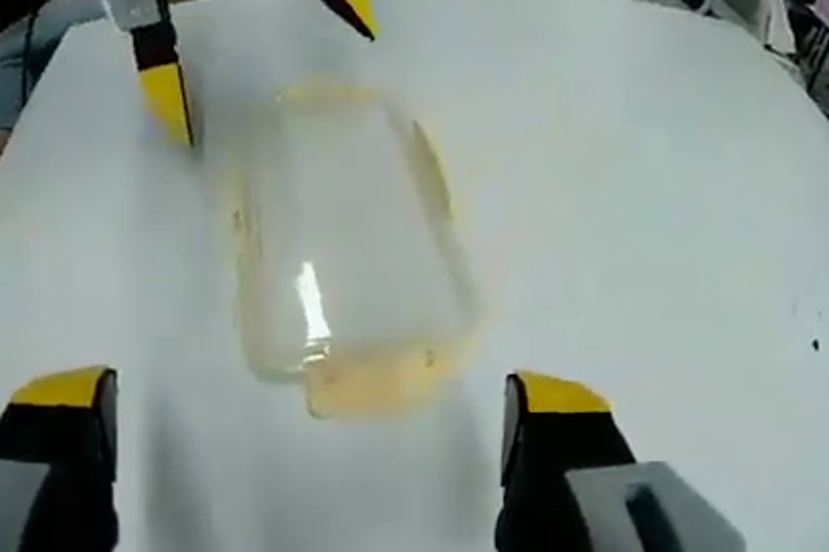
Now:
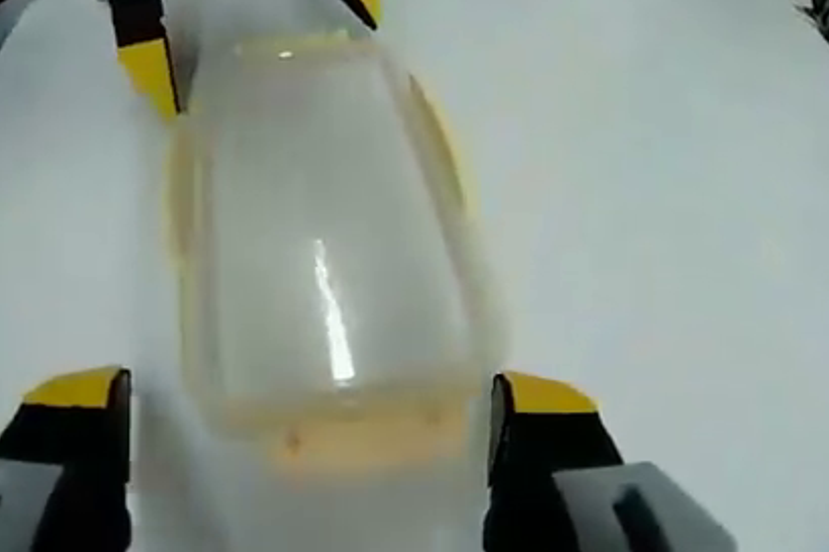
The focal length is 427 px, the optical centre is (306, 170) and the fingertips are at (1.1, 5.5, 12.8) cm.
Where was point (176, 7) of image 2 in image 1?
[192, 46]
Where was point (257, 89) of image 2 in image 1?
[269, 129]
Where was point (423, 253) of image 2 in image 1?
[420, 256]
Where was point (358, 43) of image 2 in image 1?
[362, 90]
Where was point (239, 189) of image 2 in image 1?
[252, 206]
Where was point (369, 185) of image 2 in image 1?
[372, 202]
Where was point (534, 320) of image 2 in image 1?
[519, 319]
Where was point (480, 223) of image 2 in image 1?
[471, 246]
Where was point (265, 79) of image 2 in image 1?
[276, 120]
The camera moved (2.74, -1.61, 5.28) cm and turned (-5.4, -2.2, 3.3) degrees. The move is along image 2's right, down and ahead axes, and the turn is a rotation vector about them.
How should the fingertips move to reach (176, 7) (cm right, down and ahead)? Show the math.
Same point in image 1: (192, 46)
Lens distortion: too large to triangulate
Estimated depth ≈ 28.3 cm
Right of the camera ≈ -9.4 cm
Down from the camera ≈ -11.9 cm
Offset = (right, down, depth) - fingertips = (-9.4, -11.9, 28.3) - (1.1, 5.5, 12.8) = (-10.5, -17.4, 15.5) cm
Between the fingers? no
